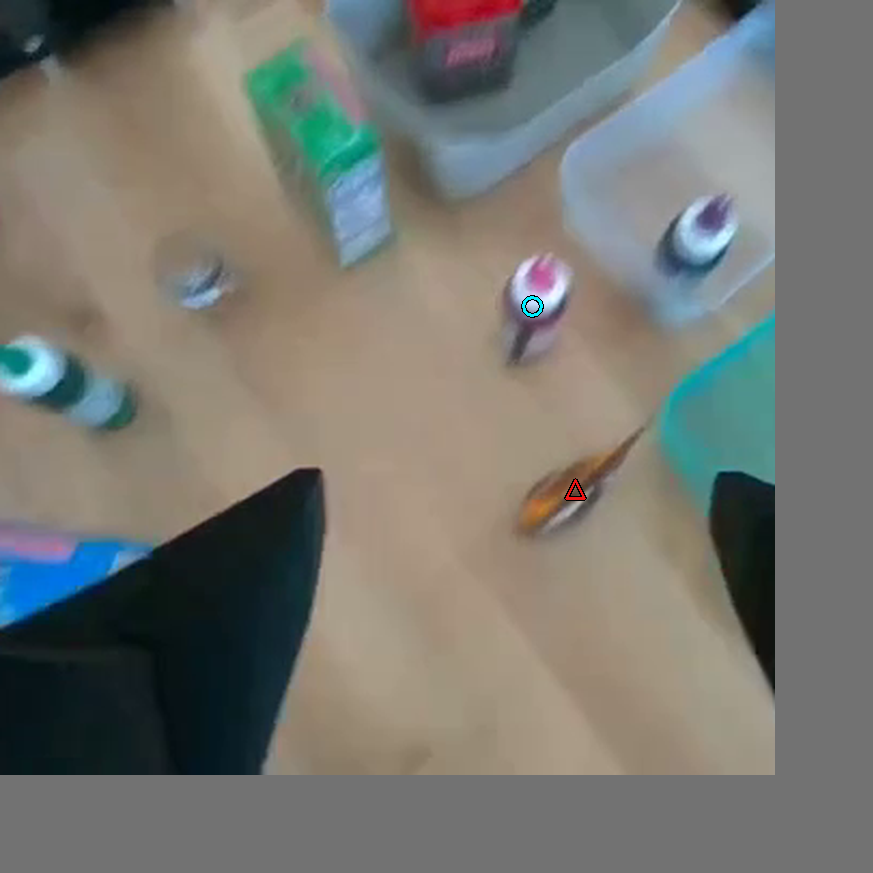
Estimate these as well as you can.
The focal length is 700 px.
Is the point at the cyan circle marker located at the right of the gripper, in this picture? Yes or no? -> yes
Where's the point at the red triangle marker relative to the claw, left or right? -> right
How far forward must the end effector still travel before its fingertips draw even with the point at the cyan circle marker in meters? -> 0.251
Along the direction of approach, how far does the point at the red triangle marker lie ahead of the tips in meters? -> 0.239
